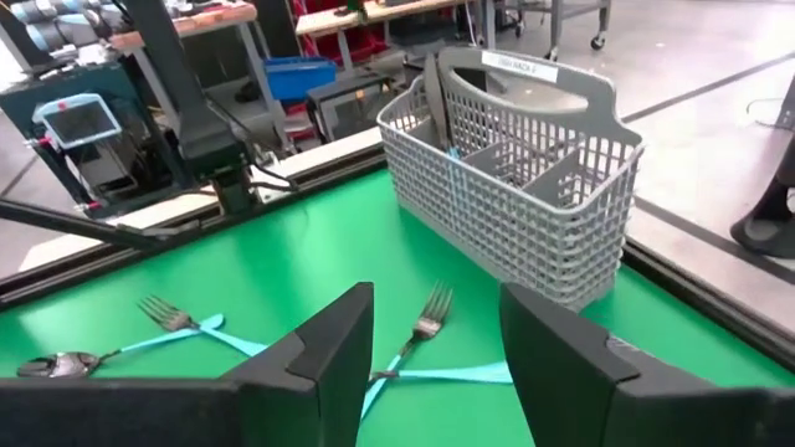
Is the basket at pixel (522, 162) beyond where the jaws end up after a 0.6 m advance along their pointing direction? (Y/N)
N

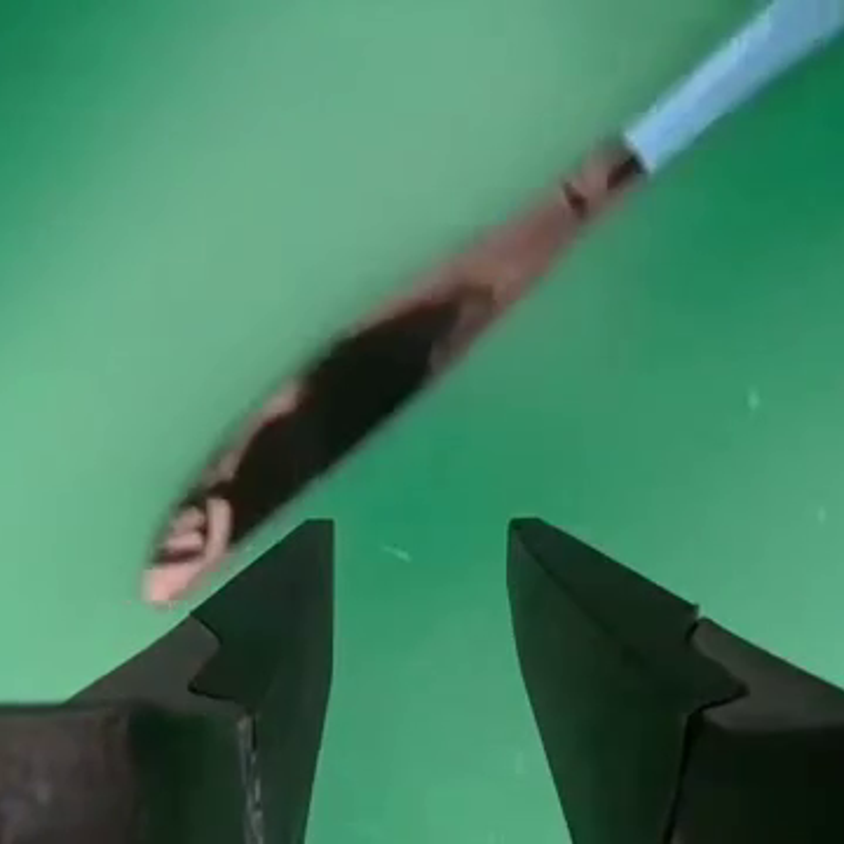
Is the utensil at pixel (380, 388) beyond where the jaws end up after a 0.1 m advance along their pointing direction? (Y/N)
N

